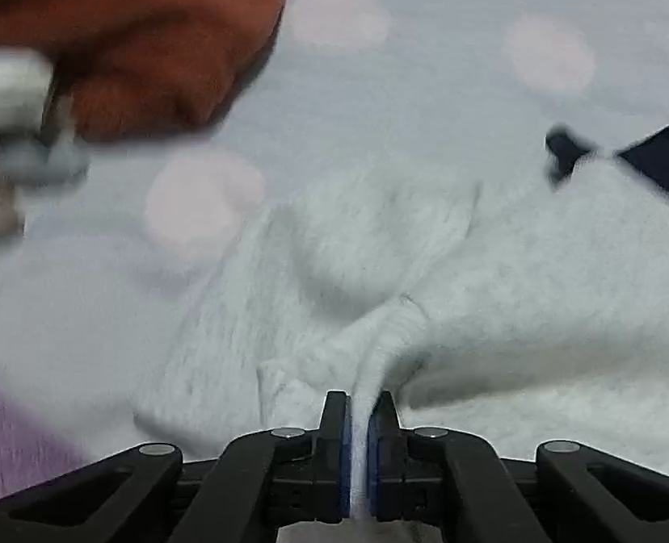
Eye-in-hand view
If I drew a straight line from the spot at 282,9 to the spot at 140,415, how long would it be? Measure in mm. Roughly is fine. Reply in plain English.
~256 mm
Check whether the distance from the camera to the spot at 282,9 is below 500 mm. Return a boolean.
true
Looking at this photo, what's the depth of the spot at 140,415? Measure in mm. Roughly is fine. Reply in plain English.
Roughly 242 mm.
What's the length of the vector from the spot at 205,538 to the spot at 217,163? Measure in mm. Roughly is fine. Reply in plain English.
265 mm
